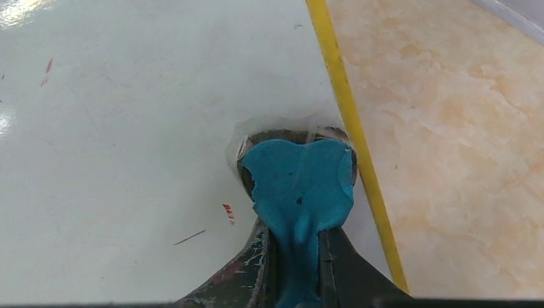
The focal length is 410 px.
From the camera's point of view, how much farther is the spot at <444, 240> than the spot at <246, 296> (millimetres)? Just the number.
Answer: 206
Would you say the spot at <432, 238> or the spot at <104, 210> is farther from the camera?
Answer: spot at <432, 238>
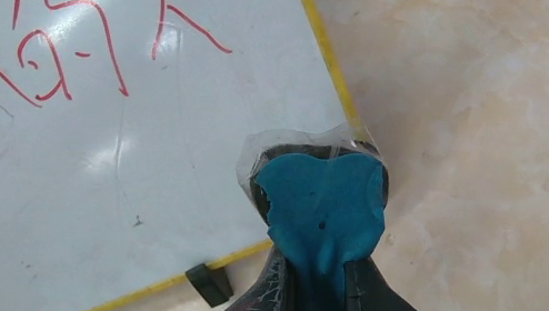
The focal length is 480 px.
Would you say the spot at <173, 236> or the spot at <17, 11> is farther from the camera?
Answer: spot at <173, 236>
